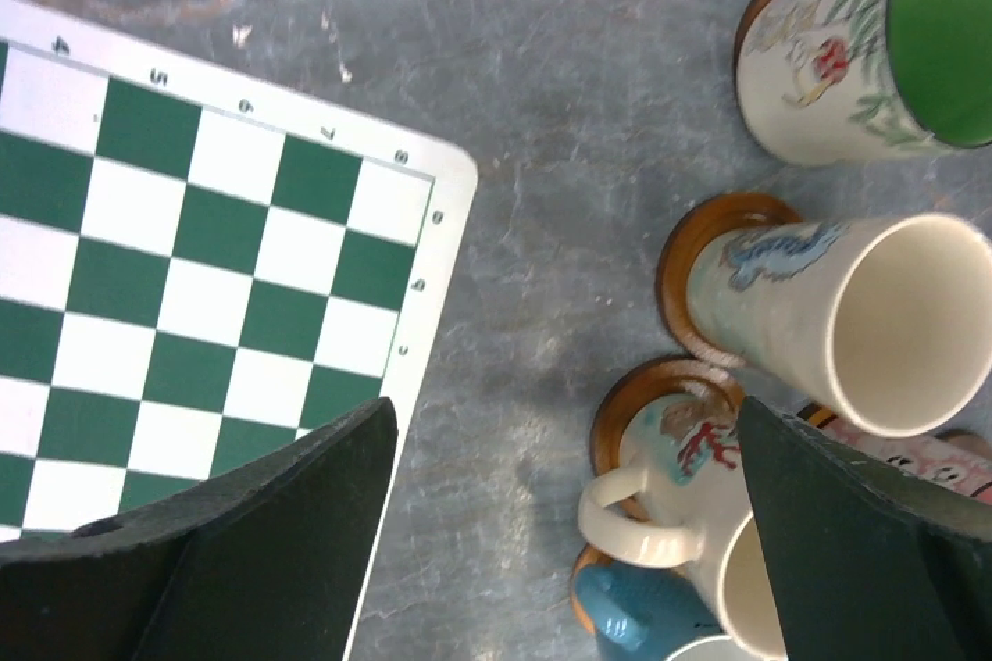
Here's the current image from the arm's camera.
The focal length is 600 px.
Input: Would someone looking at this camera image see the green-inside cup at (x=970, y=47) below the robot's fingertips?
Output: No.
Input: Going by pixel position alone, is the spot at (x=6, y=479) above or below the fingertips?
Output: Below.
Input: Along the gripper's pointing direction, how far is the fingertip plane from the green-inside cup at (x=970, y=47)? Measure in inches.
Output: 8.5 in.
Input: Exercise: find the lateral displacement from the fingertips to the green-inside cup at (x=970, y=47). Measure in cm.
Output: Right by 19.9 cm.
